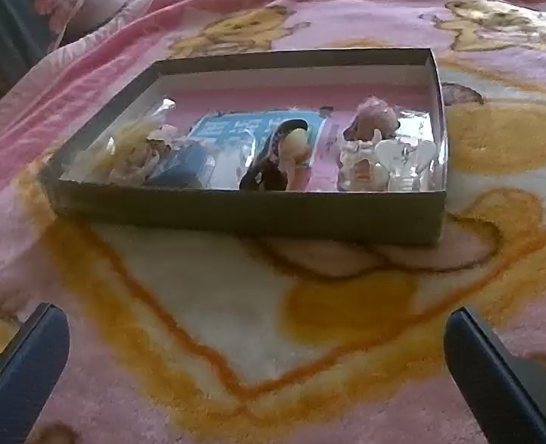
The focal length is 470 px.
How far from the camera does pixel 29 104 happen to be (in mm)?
569

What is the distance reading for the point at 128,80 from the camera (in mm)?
573

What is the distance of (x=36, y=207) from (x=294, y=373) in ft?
0.928

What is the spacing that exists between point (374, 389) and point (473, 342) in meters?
0.118

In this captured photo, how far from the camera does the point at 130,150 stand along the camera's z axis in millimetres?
333

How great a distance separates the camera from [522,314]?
0.724 feet

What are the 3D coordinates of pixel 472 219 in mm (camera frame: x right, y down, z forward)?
(130, 0, 284)

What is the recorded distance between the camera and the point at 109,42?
66.9 centimetres

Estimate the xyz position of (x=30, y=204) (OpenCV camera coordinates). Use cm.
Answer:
(-22.0, -1.2, 38.3)

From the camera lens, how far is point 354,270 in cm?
27.1

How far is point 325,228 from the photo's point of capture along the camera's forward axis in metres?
0.285

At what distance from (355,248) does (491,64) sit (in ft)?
0.995

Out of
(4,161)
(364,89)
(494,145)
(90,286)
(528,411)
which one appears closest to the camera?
(528,411)

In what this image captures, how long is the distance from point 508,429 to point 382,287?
0.178 metres

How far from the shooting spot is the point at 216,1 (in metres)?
0.724

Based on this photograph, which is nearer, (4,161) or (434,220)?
(434,220)

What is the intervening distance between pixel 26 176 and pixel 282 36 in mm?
372

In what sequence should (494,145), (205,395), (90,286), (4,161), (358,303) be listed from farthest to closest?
(4,161), (494,145), (90,286), (358,303), (205,395)

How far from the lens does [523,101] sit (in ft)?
1.236

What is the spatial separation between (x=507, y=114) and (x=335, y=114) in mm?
157

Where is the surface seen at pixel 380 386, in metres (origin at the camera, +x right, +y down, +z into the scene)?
(0.051, 0.078, 0.206)

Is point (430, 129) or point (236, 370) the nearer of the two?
point (236, 370)
